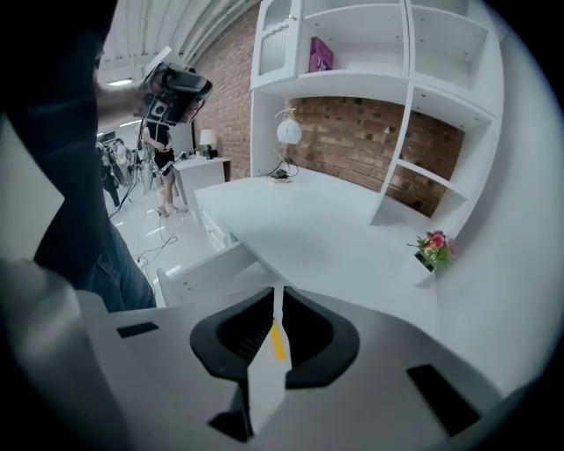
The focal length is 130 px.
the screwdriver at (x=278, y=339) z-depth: 0.266 metres
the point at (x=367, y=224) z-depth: 0.467 metres
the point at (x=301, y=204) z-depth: 0.559 metres
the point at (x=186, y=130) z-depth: 1.760 metres
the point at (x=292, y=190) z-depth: 0.685 metres
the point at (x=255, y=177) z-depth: 0.842 metres
